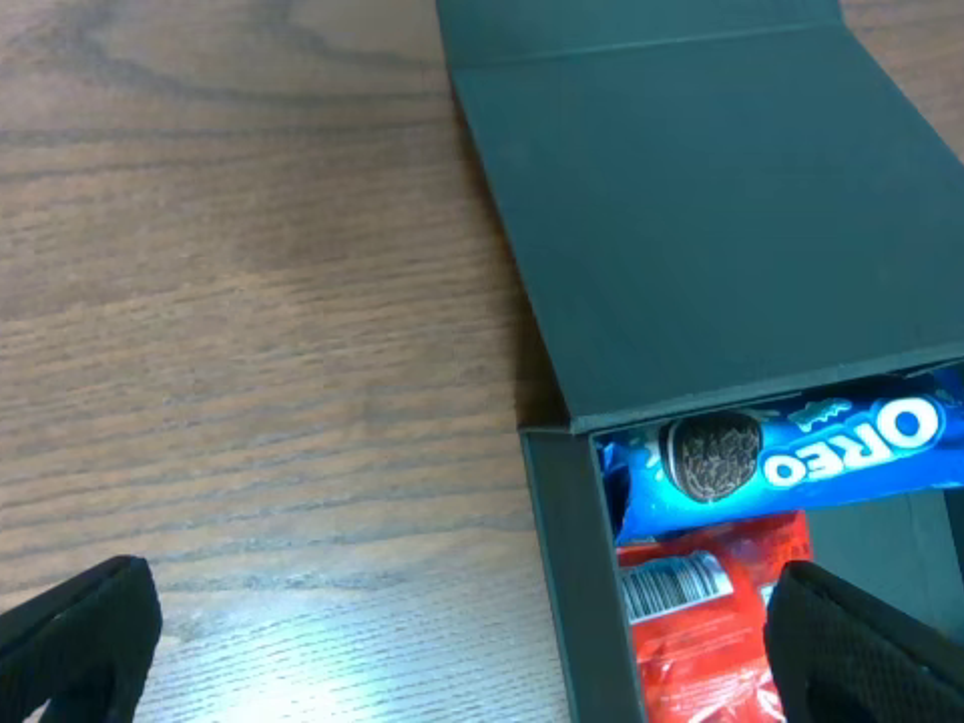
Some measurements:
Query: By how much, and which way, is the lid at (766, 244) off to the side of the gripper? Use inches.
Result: 4.6 to the right
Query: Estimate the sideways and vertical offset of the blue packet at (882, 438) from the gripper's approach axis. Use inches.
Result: 6.8 to the right, 2.7 down
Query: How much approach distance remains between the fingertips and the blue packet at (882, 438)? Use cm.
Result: 15.0
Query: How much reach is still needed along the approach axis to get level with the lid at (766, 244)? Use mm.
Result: 168
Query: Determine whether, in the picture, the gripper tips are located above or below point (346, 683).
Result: above
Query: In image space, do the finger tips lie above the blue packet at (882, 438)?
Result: no
